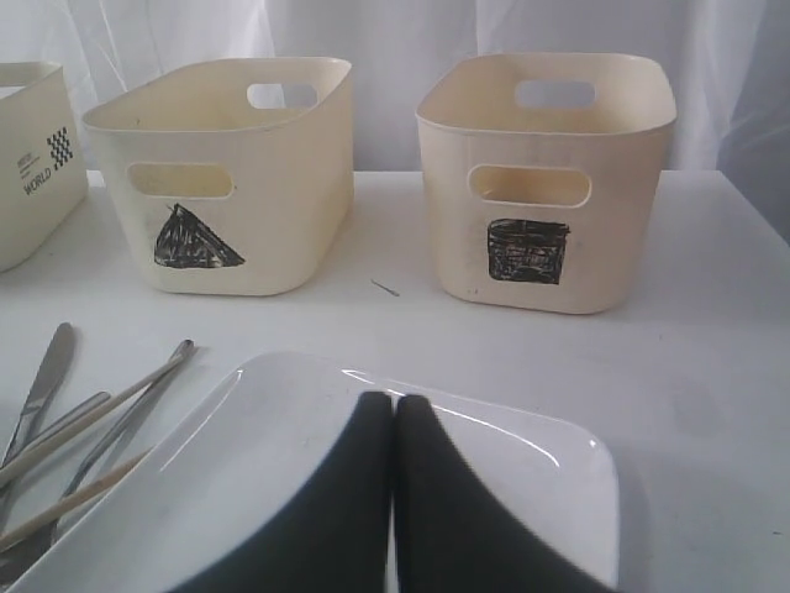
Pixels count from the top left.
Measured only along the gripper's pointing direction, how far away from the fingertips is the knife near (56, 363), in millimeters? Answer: 271mm in the pointing direction.
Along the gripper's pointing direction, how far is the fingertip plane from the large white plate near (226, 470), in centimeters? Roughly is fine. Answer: About 17cm, forward only.
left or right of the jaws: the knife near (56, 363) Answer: The knife near (56, 363)? left.
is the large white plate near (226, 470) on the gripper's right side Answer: no
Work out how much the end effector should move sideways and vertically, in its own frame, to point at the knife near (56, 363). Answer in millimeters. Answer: It's 225mm to the left and 129mm down in the gripper's frame.
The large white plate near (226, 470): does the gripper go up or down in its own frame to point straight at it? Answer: You'd move down.
